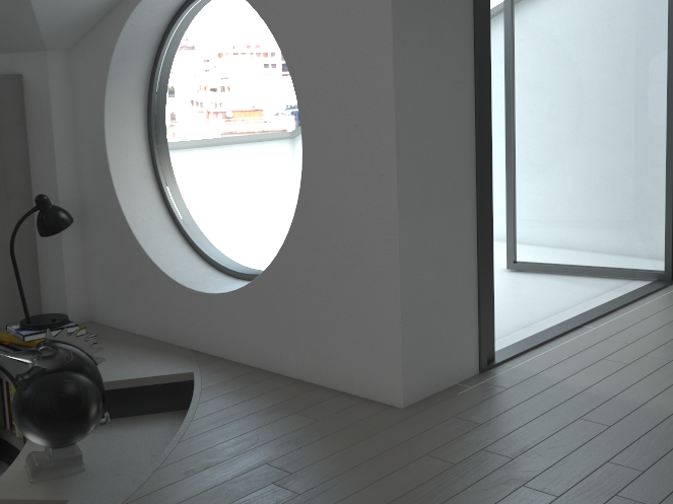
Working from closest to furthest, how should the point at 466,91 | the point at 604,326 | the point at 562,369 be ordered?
the point at 466,91 → the point at 562,369 → the point at 604,326

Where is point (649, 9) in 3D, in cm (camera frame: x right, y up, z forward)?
(908, 704, 2526)

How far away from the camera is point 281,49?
371 centimetres

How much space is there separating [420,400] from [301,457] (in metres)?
0.67

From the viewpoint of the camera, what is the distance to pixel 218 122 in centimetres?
3215

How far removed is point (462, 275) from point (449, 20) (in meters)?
1.05

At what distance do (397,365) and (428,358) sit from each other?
0.18 metres

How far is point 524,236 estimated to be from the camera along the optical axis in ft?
88.1

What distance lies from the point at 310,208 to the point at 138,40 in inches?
60.0

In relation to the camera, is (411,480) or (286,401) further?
(286,401)

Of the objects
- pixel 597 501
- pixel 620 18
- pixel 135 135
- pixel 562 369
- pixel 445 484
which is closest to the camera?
pixel 597 501

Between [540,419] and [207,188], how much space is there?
782 inches

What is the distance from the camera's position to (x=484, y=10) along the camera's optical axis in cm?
373

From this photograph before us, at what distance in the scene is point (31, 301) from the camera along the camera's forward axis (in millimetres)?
5152

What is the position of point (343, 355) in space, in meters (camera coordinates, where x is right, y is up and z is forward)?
(0.03, -0.43, 3.75)

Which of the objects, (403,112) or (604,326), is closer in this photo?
(403,112)

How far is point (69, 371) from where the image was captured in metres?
3.50

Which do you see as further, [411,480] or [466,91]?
[466,91]

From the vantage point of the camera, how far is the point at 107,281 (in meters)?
4.93

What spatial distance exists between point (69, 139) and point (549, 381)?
282 cm

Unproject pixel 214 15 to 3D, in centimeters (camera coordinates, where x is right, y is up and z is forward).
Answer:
(-428, 833, 3167)

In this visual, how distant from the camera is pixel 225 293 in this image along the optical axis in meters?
4.24

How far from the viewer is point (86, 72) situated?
4753 mm
